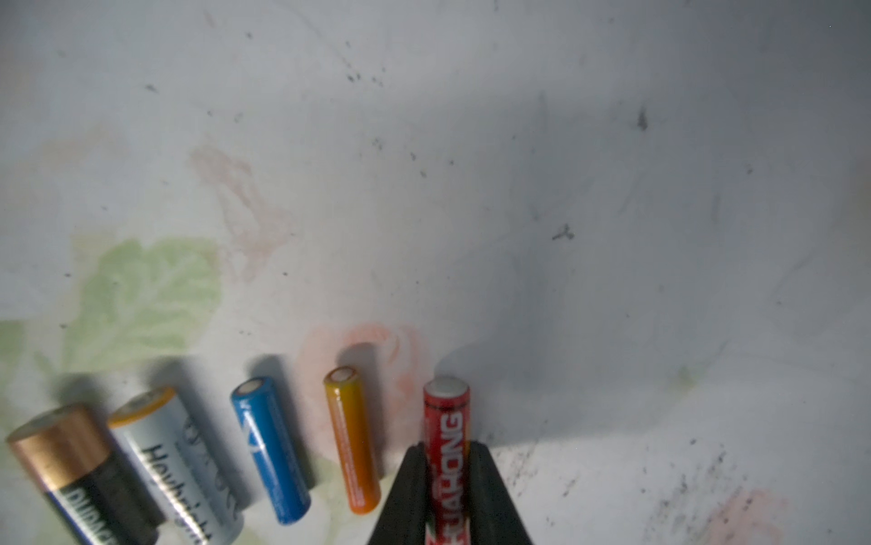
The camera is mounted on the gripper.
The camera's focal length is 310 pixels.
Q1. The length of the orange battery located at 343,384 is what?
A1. around 4.4 cm

